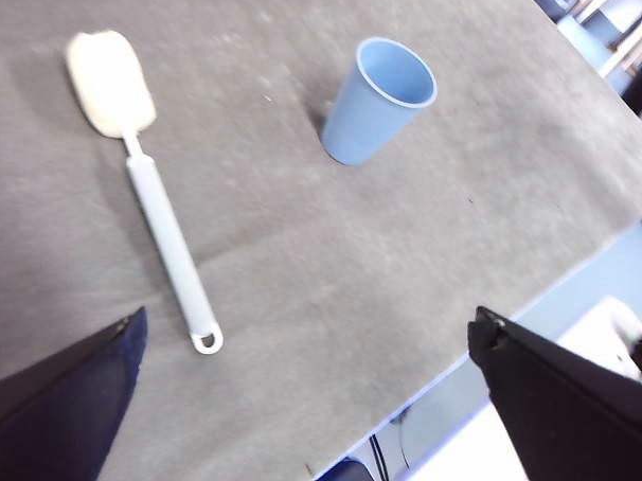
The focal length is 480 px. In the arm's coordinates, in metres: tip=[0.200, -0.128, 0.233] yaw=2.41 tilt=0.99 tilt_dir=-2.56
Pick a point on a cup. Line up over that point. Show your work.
Cup: at (391, 73)
Where the gripper would land: (181, 452)
Error right in the image ≈ 0.136 m
Error up in the image ≈ 0.324 m
Image right, in the arm's axes = (cos(yaw), sin(yaw)) = (cos(2.41), sin(2.41)) = (-0.744, 0.668)
Image up, in the arm's axes = (-sin(yaw), cos(yaw)) = (-0.668, -0.744)
Move = error right × image right + error up × image up = 0.136 × (-0.744, 0.668) + 0.324 × (-0.668, -0.744) = (-0.318, -0.150) m
Goal = tip + move = (0.200, -0.128) + (-0.318, -0.150) = (-0.118, -0.278) m
Length of the move = √((-0.318)² + (-0.150)²) = 0.352 m
Already lined up (within 0.02 m)? 0.352 ≥ 0.02, so no
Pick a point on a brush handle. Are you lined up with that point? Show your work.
Brush handle: at (146, 179)
Where the gripper would land: (181, 452)
Error right in the image ≈ -0.057 m
Error up in the image ≈ 0.185 m
Image right, in the arm's axes = (cos(yaw), sin(yaw)) = (cos(2.41), sin(2.41)) = (-0.744, 0.668)
Image up, in the arm's axes = (-sin(yaw), cos(yaw)) = (-0.668, -0.744)
Move = error right × image right + error up × image up = -0.057 × (-0.744, 0.668) + 0.185 × (-0.668, -0.744) = (-0.081, -0.176) m
Goal = tip + move = (0.200, -0.128) + (-0.081, -0.176) = (0.119, -0.304) m
Length of the move = √((-0.081)² + (-0.176)²) = 0.194 m
Lined up (within 0.02 m)? 0.194 ≥ 0.02, so no
